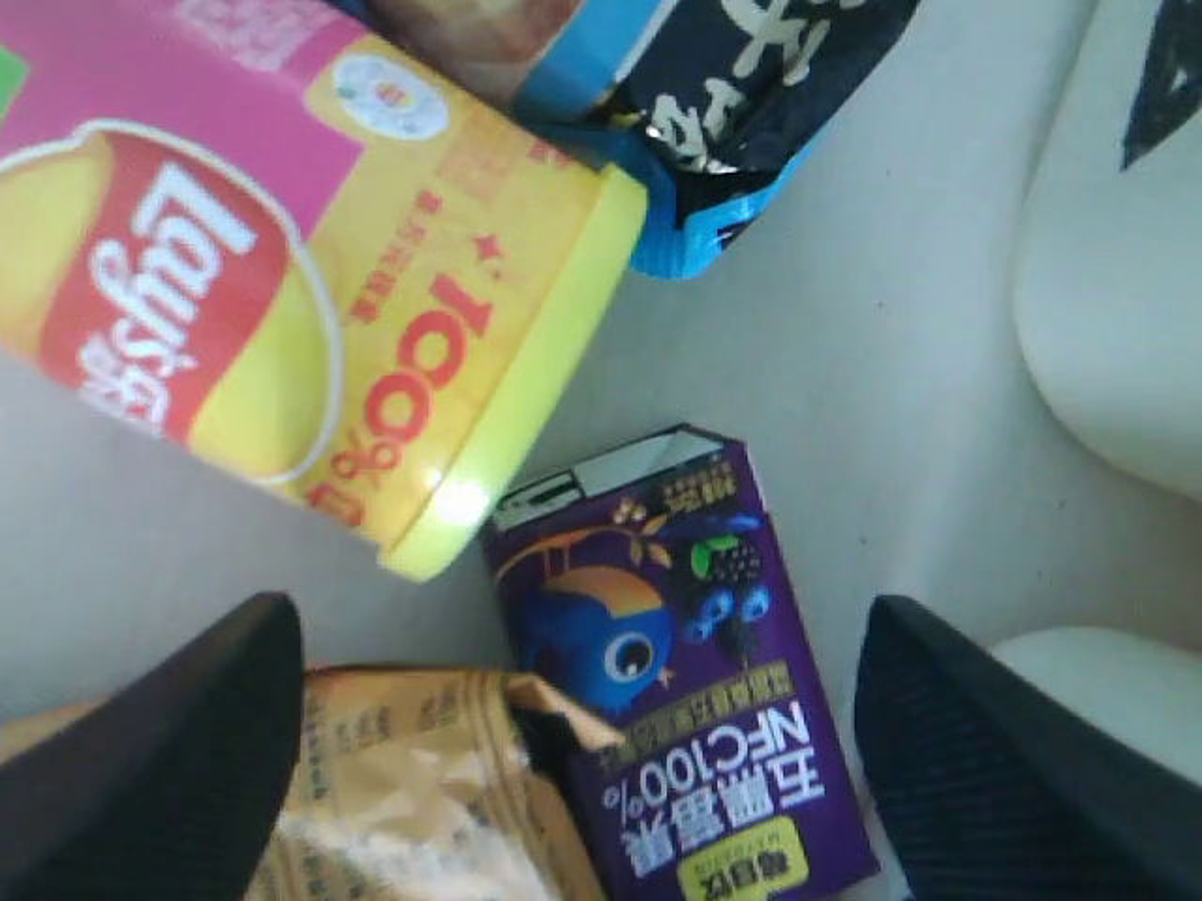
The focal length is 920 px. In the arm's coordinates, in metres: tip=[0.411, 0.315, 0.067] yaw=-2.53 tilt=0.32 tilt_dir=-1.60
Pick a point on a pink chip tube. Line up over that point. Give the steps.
Pink chip tube: at (263, 284)
Going straight down, the gripper lands at: (548, 575)
Error right in the picture: about -0.040 m
Error up in the picture: about 0.046 m
Picture right, in the arm's axes = (cos(yaw), sin(yaw)) = (cos(-2.53), sin(-2.53)) = (-0.819, -0.574)
Picture up, in the arm's axes = (-sin(yaw), cos(yaw)) = (0.574, -0.819)
Move = error right * picture right + error up * picture up = -0.040 * (-0.819, -0.574) + 0.046 * (0.574, -0.819) = (0.059, -0.015) m
Goal = tip + move = (0.411, 0.315) + (0.059, -0.015) = (0.470, 0.300) m
Distance to move = sqrt(0.059^2 + (-0.015)^2) = 0.061 m
Lined up already (within 0.02 m)? 0.061 >= 0.02, so no
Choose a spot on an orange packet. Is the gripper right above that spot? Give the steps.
Orange packet: at (395, 798)
Going straight down, the gripper lands at: (548, 575)
Error right in the picture: about -0.025 m
Error up in the picture: about -0.027 m
Picture right, in the arm's axes = (cos(yaw), sin(yaw)) = (cos(-2.53), sin(-2.53)) = (-0.819, -0.574)
Picture up, in the arm's axes = (-sin(yaw), cos(yaw)) = (0.574, -0.819)
Move = error right * picture right + error up * picture up = -0.025 * (-0.819, -0.574) + (-0.027) * (0.574, -0.819) = (0.005, 0.036) m
Goal = tip + move = (0.411, 0.315) + (0.005, 0.036) = (0.416, 0.351) m
Distance to move = sqrt(0.005^2 + 0.036^2) = 0.036 m
Lined up (within 0.02 m)? 0.036 >= 0.02, so no
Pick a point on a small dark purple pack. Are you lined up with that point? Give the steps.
Small dark purple pack: at (722, 733)
Going straight down, the gripper lands at: (548, 575)
Error right in the picture: about 0.030 m
Error up in the picture: about -0.028 m
Picture right, in the arm's axes = (cos(yaw), sin(yaw)) = (cos(-2.53), sin(-2.53)) = (-0.819, -0.574)
Picture up, in the arm's axes = (-sin(yaw), cos(yaw)) = (0.574, -0.819)
Move = error right * picture right + error up * picture up = 0.030 * (-0.819, -0.574) + (-0.028) * (0.574, -0.819) = (-0.041, 0.006) m
Goal = tip + move = (0.411, 0.315) + (-0.041, 0.006) = (0.370, 0.321) m
Distance to move = sqrt((-0.041)^2 + 0.006^2) = 0.041 m
Lined up (within 0.02 m)? 0.041 >= 0.02, so no
